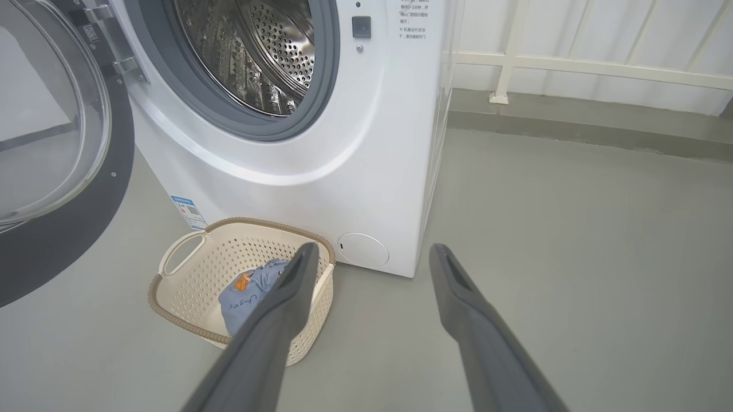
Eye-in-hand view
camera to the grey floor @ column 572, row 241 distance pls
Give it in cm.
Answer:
67.3cm
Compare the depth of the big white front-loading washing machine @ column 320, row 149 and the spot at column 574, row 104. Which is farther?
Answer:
the spot at column 574, row 104
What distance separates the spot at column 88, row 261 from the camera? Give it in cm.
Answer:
69.7cm
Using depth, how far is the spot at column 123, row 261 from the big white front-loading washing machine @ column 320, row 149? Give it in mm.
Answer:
622mm
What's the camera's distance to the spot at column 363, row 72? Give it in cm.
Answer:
35.6cm
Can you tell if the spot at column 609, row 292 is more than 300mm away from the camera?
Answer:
yes
